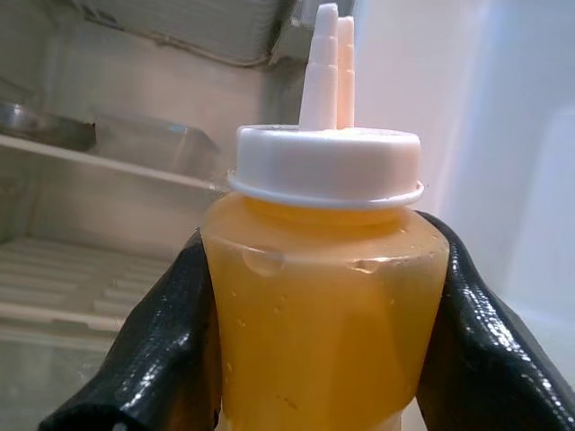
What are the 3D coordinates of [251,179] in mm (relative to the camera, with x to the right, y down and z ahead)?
(-6, -6, 63)

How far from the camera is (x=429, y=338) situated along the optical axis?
64 mm

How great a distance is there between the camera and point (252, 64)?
58.8 cm

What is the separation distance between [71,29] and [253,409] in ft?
2.206

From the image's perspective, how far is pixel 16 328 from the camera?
0.357 m

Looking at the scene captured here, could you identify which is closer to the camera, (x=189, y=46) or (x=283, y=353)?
(x=283, y=353)

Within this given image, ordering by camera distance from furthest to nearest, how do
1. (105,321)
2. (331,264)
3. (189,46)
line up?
1. (189,46)
2. (105,321)
3. (331,264)

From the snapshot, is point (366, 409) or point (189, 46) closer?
point (366, 409)

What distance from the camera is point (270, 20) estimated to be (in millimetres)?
435

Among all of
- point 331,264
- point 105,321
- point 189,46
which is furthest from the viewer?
point 189,46

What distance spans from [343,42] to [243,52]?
52.9cm

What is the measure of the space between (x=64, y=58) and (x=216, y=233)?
2.112 ft

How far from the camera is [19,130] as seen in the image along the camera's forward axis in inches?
13.45

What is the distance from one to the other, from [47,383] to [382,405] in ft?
1.406

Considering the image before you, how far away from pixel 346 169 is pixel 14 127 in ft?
1.281

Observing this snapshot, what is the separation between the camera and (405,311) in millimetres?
59

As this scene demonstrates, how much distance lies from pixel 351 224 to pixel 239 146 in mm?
25

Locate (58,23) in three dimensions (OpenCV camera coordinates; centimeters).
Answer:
(-34.1, -28.2, 53.9)

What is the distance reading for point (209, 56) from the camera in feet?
1.919

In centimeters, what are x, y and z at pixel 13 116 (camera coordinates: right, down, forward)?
(-25.2, -8.8, 33.2)

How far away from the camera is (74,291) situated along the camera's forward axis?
377 mm

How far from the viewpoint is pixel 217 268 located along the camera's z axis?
0.061 meters

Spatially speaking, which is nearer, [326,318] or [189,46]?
[326,318]
